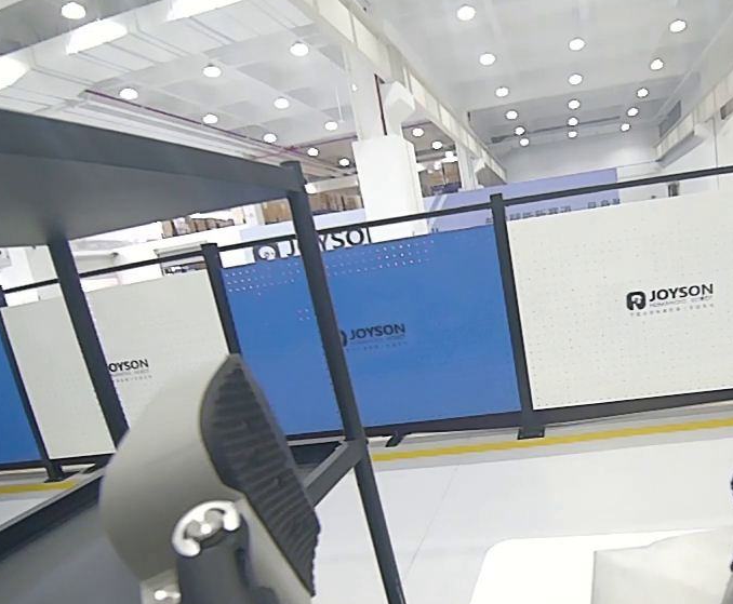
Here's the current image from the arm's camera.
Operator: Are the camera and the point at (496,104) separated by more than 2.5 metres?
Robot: Yep
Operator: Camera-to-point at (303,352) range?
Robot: 2.79 metres
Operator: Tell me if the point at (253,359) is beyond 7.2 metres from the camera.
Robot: Nope
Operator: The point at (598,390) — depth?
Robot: 2.31 metres
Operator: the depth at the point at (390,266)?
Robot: 2.60 metres
